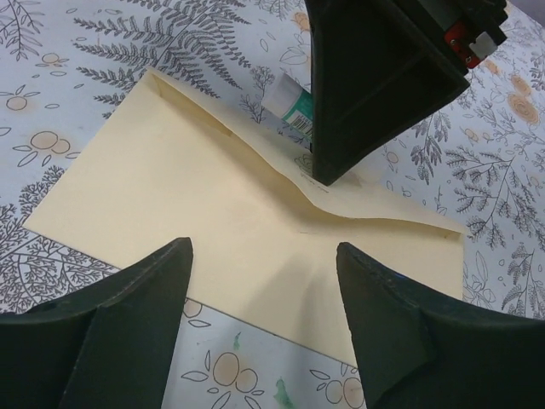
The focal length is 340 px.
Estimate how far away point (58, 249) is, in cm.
13.7
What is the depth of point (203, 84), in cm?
20.3
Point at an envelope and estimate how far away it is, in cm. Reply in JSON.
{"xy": [179, 165], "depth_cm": 17.1}
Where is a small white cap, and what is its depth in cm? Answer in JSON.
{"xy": [284, 91], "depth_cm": 16.2}
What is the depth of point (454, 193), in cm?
23.8
